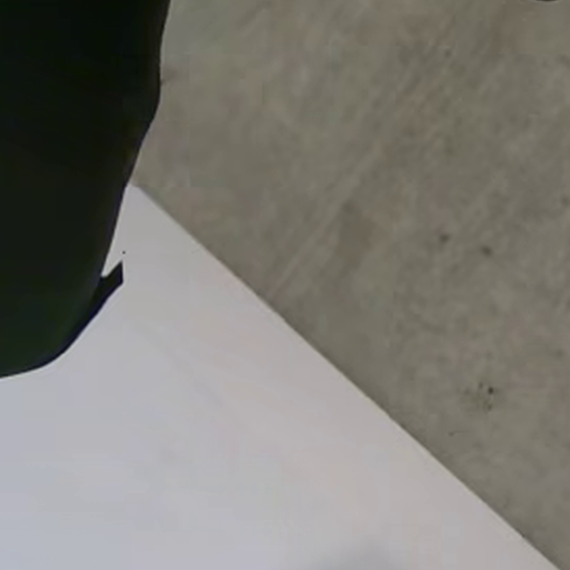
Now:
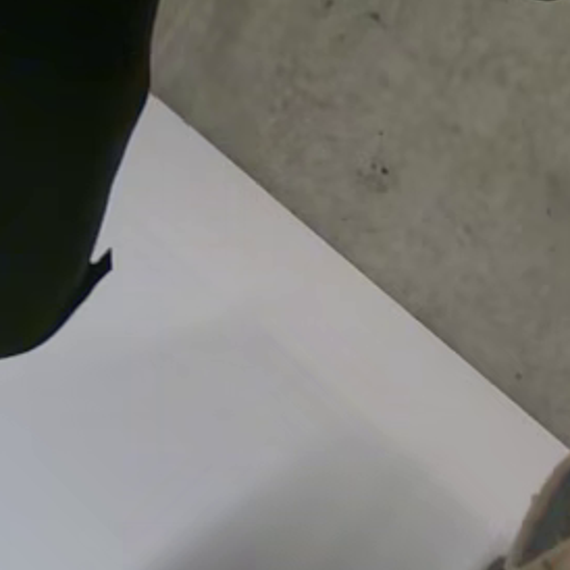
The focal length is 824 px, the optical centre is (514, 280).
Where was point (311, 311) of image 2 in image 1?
[428, 536]
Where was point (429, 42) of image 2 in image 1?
[536, 275]
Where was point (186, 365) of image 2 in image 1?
out of view
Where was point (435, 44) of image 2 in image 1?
[541, 277]
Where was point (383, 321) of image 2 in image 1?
[490, 538]
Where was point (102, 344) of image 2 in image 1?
out of view
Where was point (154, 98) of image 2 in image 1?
[279, 319]
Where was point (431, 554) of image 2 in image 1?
out of view
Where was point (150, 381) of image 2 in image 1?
out of view
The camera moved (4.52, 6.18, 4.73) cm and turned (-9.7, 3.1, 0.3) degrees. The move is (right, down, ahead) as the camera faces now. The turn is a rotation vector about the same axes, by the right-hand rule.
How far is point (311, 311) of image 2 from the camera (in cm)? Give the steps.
In image 1: (428, 536)
Lens distortion: small
With the camera's turn undone = (428, 536) rotated by (9.7, -3.1, -0.3) degrees = (388, 391)
Parallax in y = 391 - 311 = 80 px
Pixels from centre = 391 - 280 = 111 px
Depth = (focal length * move down - pixels from centre * move ahead) / parallax = (824 * 6.18 - 111 * 4.73) / 80 = (5092.32 - 525.03) / 80 = 4567.29 / 80 = 57.1 cm
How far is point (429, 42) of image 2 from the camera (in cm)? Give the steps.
In image 1: (536, 275)
Lens distortion: small
With the camera's turn undone = (536, 275) rotated by (9.7, -3.1, -0.3) degrees = (491, 134)
Parallax in y = 134 - 42 = 92 px
Pixels from centre = 134 - 280 = -146 px
Depth = (focal length * move down - pixels from centre * move ahead) / parallax = (824 * 6.18 - (-146) * 4.73) / 92 = (5092.32 - (-690.58)) / 92 = 5782.9 / 92 = 62.9 cm
